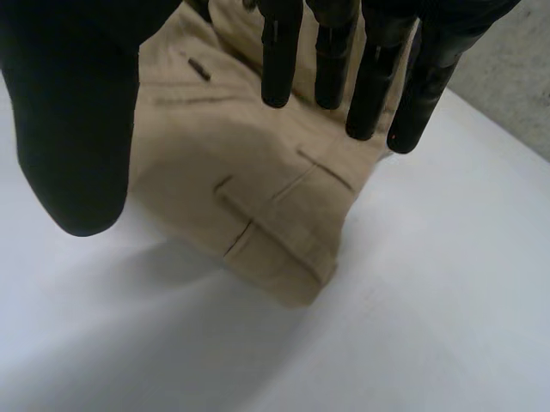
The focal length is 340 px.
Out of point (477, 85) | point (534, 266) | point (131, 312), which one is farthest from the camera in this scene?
point (477, 85)

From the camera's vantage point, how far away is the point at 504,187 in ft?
1.27

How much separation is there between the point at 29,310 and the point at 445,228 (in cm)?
27.2

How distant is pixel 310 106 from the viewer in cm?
29.9

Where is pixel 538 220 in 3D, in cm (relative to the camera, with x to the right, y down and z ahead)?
(28.8, 1.8, 36.3)

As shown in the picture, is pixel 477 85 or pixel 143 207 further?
pixel 477 85

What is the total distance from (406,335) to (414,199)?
0.443 ft

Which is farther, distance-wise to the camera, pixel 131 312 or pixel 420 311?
pixel 420 311

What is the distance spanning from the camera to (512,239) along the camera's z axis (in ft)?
1.00

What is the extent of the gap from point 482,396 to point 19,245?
23.1 centimetres

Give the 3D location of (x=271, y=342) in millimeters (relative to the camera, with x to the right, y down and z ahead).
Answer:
(0, 61, 148)

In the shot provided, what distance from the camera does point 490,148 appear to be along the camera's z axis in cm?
46.5

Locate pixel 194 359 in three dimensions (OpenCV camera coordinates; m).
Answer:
(-0.030, 0.061, 0.131)

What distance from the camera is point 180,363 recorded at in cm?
12.8

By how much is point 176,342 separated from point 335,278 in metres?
0.09

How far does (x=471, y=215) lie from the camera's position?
303 millimetres

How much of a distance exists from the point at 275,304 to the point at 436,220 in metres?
0.17

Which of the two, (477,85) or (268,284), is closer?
(268,284)

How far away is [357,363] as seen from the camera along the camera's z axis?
15.8cm

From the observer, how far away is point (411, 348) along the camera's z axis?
17.7cm

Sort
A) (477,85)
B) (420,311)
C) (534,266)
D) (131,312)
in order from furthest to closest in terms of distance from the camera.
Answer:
(477,85) > (534,266) > (420,311) > (131,312)

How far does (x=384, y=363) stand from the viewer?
0.16 metres

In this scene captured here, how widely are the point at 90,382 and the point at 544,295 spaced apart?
31.5cm
